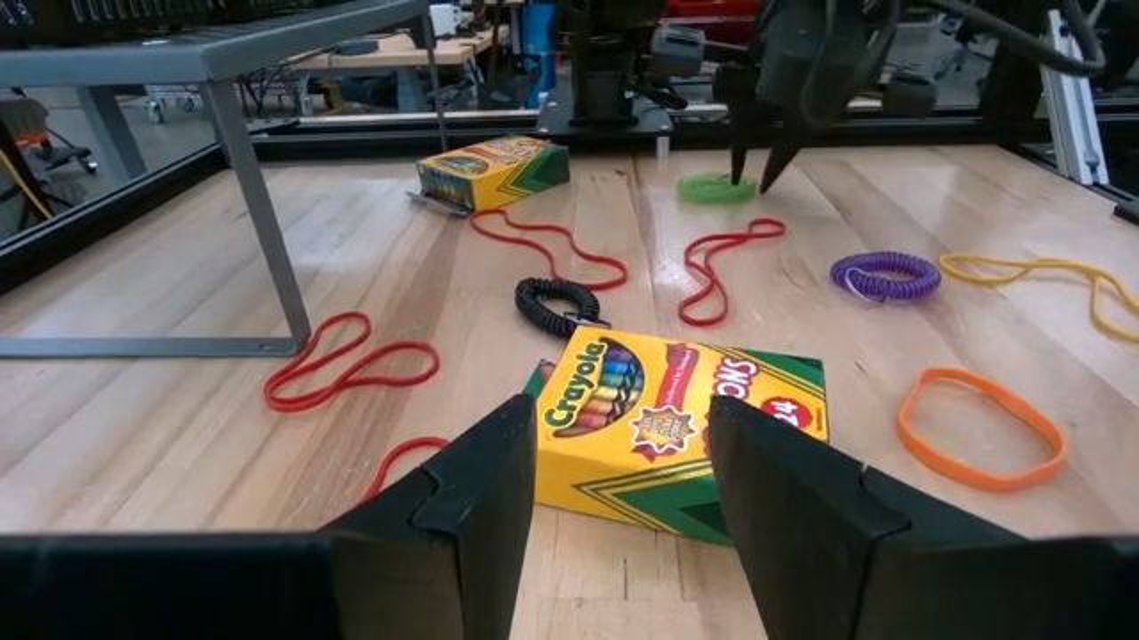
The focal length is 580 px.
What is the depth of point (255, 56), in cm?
23.6
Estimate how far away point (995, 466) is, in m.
0.205
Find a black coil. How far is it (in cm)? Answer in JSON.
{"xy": [536, 290], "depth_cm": 30.8}
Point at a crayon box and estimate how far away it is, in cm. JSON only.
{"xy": [630, 384], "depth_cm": 20.7}
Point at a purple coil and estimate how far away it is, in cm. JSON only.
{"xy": [851, 272], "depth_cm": 31.2}
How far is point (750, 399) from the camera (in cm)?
19.7
